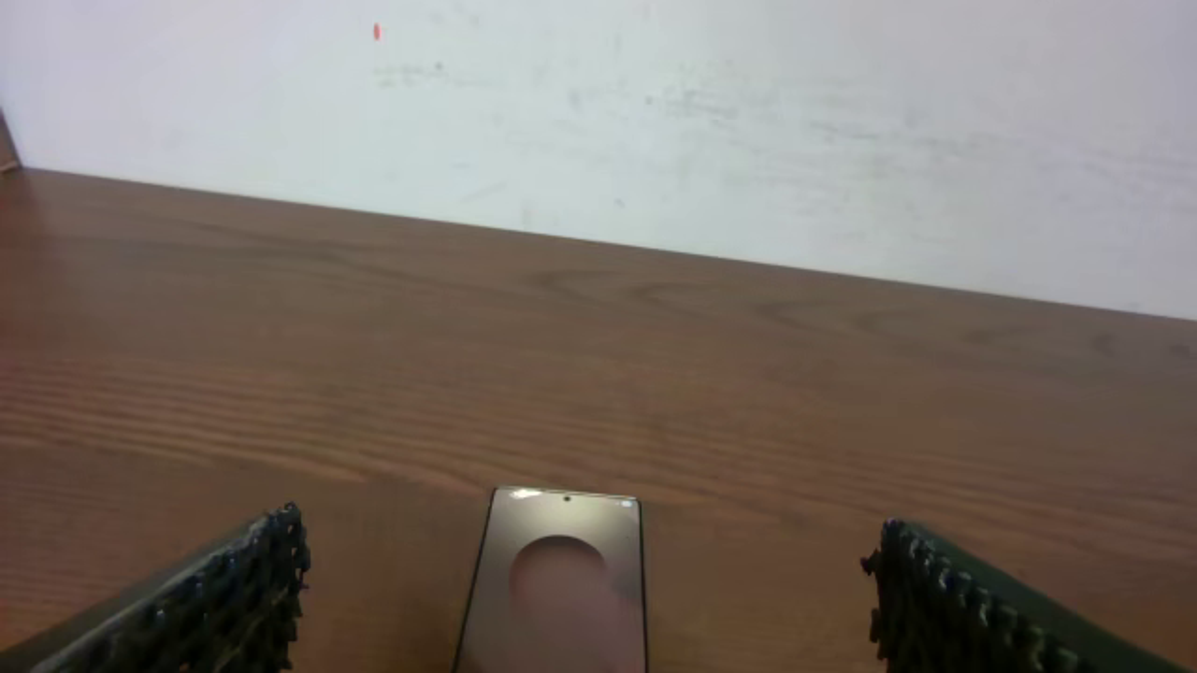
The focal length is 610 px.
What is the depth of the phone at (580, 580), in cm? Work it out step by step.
Actual span ≈ 7.8 cm
Edges: (474, 580), (642, 580)
Span in the image = 642 - 474 = 168 px
Depth = focal length · actual span / span in the image = 610 · 7.8 / 168 = 28.3 cm
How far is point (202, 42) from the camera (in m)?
0.53
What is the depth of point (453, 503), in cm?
31.2
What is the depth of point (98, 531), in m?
0.27
